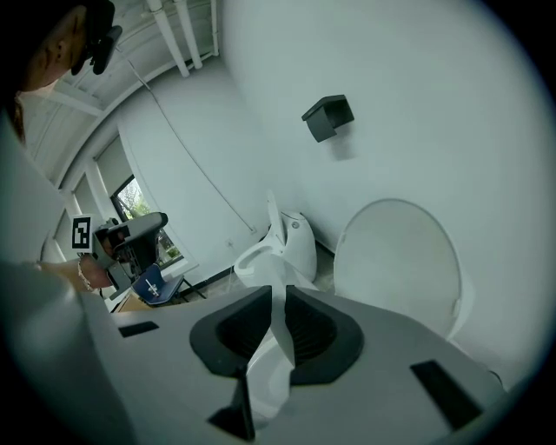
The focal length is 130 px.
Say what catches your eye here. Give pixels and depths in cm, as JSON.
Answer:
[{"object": "black holder", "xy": [327, 118], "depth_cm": 36.3}]

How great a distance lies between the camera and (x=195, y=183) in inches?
49.87

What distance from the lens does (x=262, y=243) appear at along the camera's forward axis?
110.4cm

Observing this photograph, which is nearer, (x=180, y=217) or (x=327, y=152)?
(x=327, y=152)

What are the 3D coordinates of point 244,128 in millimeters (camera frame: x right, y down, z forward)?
(-360, -1031, 1231)

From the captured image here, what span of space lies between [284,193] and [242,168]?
556mm

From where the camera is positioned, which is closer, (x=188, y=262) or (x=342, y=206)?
(x=342, y=206)

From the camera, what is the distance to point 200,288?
1.583 meters

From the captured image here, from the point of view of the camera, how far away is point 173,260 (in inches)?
66.17

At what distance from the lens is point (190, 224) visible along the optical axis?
1.369m

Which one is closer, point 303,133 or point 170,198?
point 303,133

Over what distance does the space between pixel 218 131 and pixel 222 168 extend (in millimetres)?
410

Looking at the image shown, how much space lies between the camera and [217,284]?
1536 mm

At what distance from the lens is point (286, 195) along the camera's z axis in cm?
155.1

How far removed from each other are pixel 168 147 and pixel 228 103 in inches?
32.03

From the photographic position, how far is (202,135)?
3.750ft

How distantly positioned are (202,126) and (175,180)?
656 mm

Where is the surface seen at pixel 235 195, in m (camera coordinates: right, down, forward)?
(-0.465, -0.307, 1.410)
